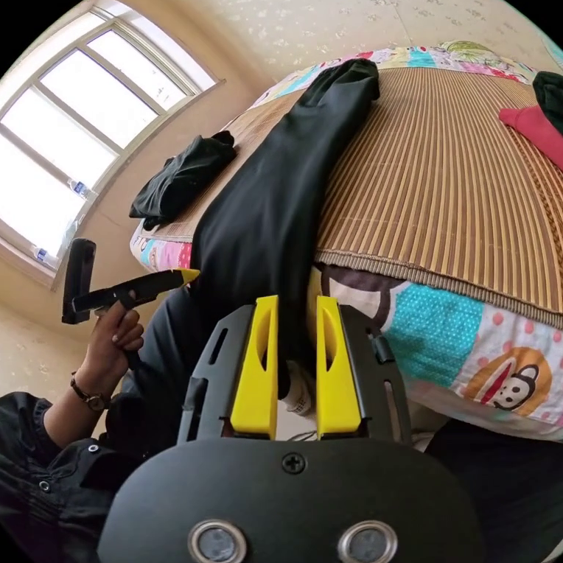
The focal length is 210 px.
### Calculate the distance from point (243, 230) to point (315, 292). In centimeters, please. Round it.
13 cm

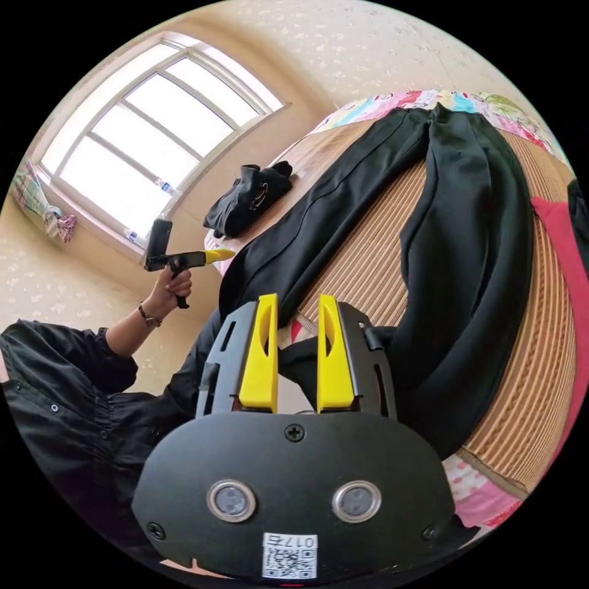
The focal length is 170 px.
### Calculate the distance from point (186, 243) to point (217, 186). In centimeters, please. Round it.
49 cm

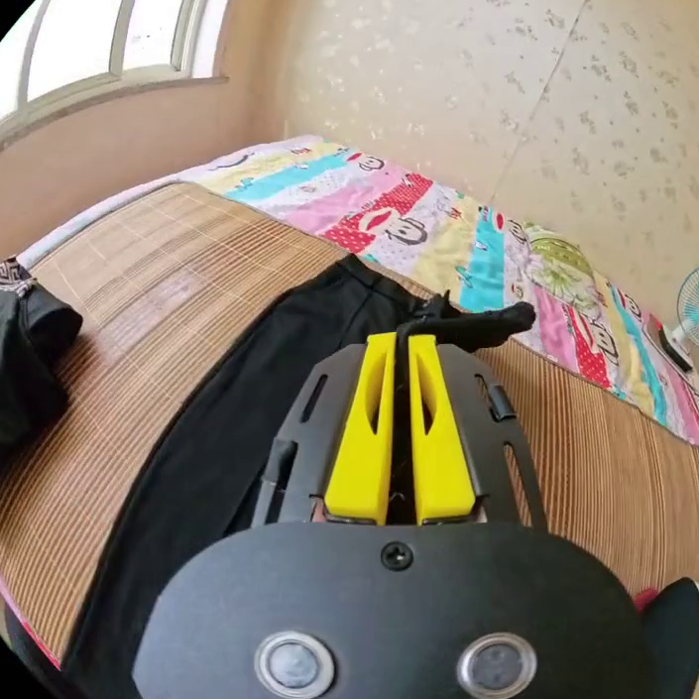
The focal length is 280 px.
### Calculate the distance from point (525, 136) to point (275, 358). In centimeters, please. Round it.
111 cm

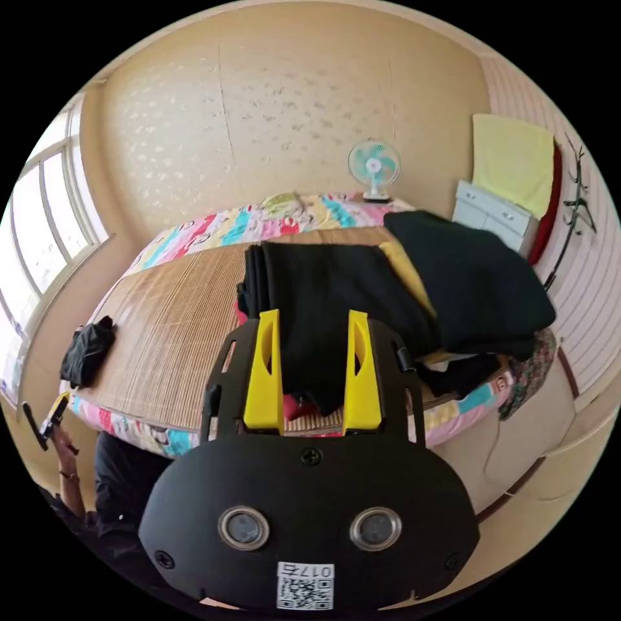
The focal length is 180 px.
### Calculate the distance from point (378, 165) to point (363, 188). In centimeters, please. Round it.
33 cm

